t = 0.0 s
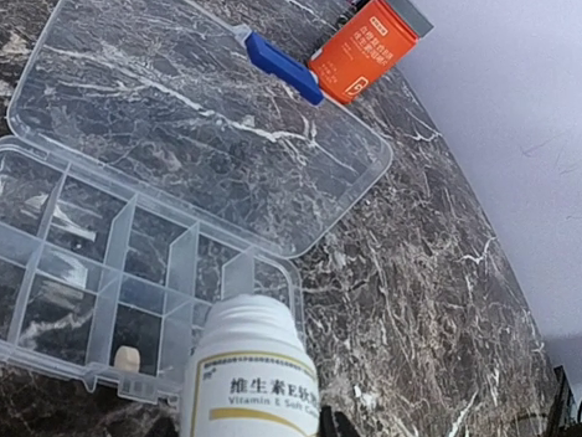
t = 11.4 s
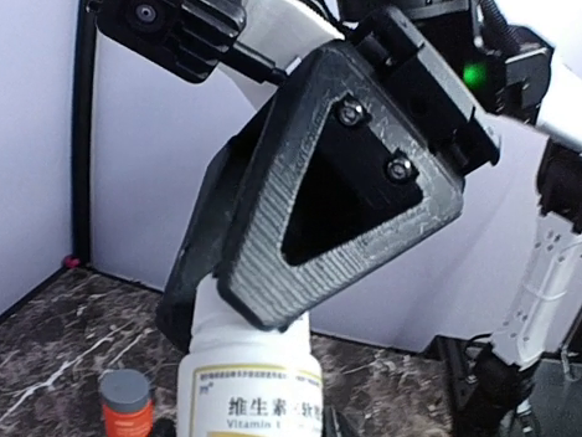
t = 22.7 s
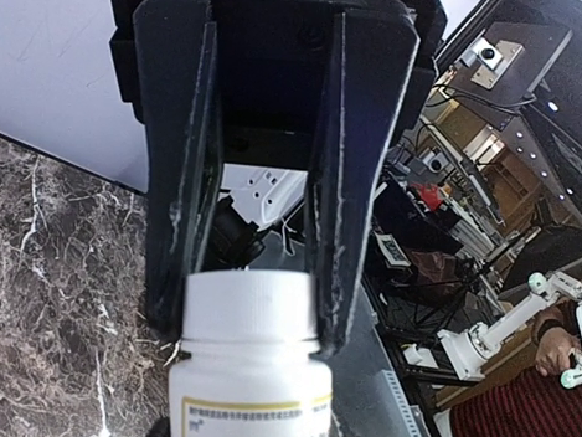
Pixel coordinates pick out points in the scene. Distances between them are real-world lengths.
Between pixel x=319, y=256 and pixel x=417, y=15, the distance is eight centimetres.
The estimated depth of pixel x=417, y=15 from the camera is twelve centimetres.
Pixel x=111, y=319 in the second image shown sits sixty-four centimetres from the camera.
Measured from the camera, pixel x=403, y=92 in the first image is fifty-nine centimetres away.
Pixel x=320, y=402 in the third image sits eight centimetres from the camera.
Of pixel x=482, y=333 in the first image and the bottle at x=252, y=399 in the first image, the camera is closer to the bottle at x=252, y=399 in the first image.
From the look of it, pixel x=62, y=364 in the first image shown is nine centimetres from the camera.
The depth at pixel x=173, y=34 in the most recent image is nine centimetres.
